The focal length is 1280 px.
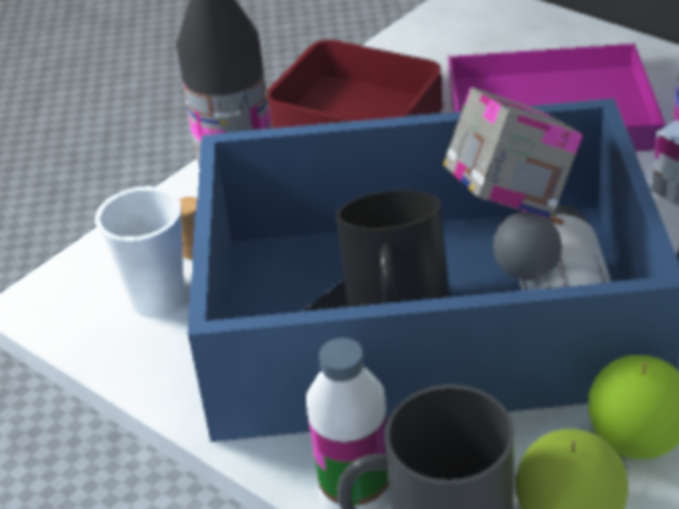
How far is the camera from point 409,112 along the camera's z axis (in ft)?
4.239

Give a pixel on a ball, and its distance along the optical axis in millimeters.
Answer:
(528, 247), 1018 millimeters

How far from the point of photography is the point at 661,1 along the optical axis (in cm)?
150.0

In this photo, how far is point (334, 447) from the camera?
36.36 inches

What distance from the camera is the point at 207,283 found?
1.008 metres

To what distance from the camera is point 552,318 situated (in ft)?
3.196

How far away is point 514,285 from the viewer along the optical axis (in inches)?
45.23

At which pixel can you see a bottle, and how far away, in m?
(219,45), 1.129 m

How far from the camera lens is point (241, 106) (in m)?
1.168

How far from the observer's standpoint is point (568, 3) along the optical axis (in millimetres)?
1597
